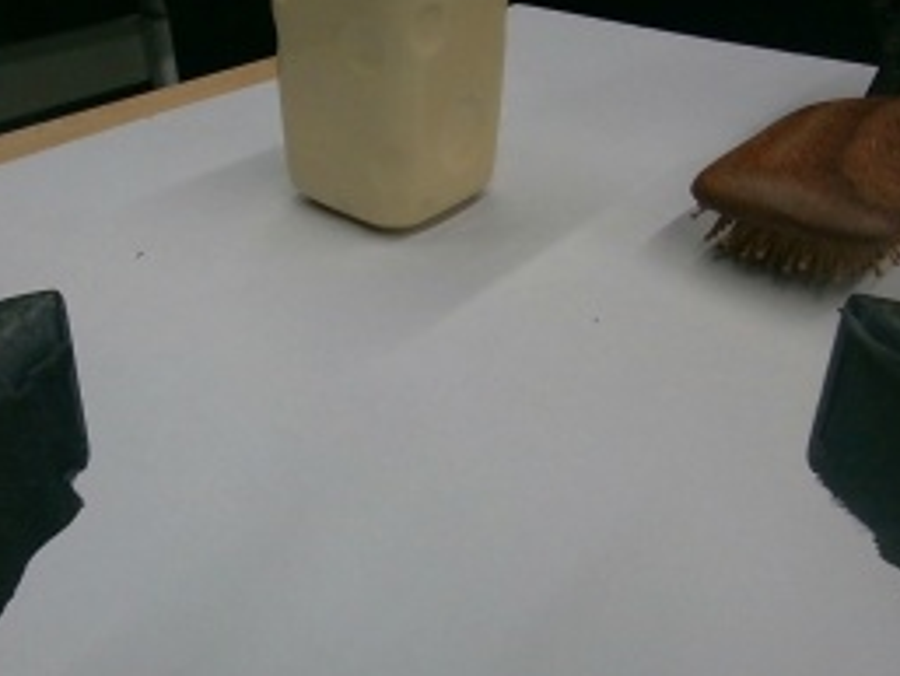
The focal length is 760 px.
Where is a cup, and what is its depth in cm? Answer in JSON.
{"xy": [390, 75], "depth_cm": 29.8}
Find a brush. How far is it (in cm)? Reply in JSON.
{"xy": [849, 176], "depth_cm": 30.4}
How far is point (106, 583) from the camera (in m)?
0.196
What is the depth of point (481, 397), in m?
0.257
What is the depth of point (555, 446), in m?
0.239
